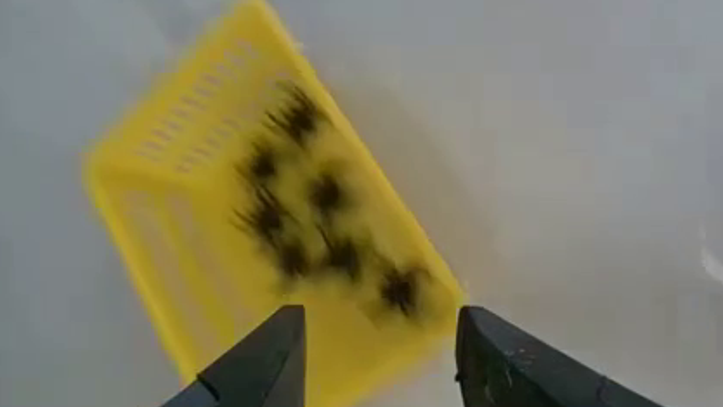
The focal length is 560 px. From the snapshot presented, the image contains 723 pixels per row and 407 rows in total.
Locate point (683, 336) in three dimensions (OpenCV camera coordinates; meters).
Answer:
(0.116, 0.048, 0.203)

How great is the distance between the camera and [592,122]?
0.731ft

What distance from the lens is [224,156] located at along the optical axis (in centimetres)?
27.9

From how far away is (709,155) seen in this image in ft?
0.678

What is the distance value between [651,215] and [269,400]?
0.613 feet

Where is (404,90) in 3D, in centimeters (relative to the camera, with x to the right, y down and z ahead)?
(1.9, -4.9, 25.3)

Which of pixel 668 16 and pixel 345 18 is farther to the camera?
pixel 345 18

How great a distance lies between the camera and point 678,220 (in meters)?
0.208

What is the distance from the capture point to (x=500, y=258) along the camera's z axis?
0.230 meters

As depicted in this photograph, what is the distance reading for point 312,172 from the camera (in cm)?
26.2

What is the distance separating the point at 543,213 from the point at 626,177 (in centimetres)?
3.3

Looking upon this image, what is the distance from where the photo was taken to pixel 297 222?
0.860 feet

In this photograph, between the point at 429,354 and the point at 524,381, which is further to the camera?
the point at 429,354

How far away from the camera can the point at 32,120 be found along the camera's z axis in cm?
34.5

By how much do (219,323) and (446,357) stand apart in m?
0.100

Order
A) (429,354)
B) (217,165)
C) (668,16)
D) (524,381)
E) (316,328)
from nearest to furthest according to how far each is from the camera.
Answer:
(524,381), (429,354), (668,16), (316,328), (217,165)

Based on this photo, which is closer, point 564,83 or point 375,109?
point 564,83

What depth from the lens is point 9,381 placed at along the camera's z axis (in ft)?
1.095

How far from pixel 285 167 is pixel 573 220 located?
0.423 ft

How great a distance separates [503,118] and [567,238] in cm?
5.5

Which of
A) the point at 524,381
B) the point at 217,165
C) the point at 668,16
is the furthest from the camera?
the point at 217,165

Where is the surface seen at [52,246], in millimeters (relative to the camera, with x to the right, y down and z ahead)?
(-185, 26, 329)

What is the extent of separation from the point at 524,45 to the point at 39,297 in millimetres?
303
